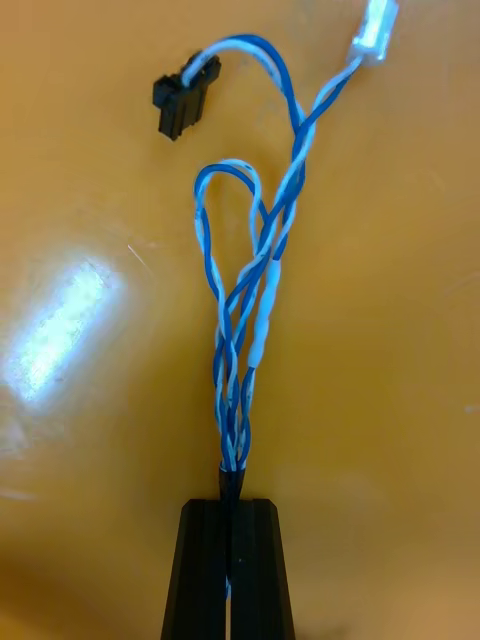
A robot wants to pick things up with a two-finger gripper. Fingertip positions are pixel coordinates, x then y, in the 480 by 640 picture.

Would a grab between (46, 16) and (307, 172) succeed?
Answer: Yes

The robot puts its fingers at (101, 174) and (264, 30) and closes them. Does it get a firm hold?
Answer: No

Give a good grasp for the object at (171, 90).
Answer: [[108, 51], [254, 139]]

